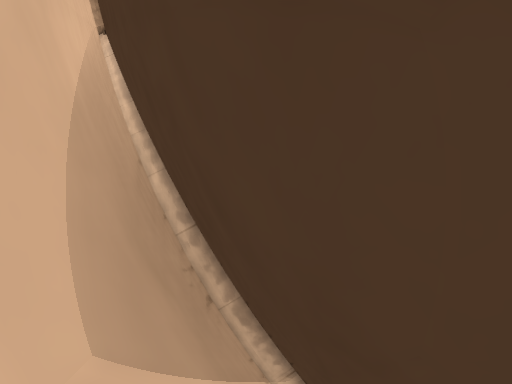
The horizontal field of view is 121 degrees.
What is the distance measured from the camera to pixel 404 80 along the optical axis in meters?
0.081

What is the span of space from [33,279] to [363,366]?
0.374m

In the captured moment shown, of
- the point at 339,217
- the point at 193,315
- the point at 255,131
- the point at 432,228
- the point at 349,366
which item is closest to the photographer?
the point at 432,228

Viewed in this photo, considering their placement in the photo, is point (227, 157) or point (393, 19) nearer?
point (393, 19)

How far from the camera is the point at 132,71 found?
3.597 ft

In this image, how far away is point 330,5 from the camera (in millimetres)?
89

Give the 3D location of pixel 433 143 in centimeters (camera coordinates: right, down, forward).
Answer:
(7.6, -2.1, 8.3)

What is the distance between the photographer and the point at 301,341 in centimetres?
52.8

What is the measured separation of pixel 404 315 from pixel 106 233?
0.880ft

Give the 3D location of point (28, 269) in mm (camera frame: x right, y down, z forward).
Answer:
(-93, 32, 65)

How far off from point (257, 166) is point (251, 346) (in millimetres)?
1401

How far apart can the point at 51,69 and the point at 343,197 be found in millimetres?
327

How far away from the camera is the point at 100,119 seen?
47.3cm

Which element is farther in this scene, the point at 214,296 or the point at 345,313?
the point at 214,296

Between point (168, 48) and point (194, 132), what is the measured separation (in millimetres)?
165

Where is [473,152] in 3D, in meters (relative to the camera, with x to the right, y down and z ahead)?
(0.085, -0.015, 0.067)

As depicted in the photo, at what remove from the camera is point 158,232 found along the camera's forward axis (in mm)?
667

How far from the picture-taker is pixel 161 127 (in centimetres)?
89.4

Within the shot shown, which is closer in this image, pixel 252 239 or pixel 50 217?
pixel 50 217

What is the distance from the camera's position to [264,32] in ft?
0.458

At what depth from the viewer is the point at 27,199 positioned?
85mm

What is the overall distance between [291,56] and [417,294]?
0.570ft

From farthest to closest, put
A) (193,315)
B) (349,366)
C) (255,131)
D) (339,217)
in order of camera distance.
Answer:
(193,315) > (349,366) > (255,131) > (339,217)
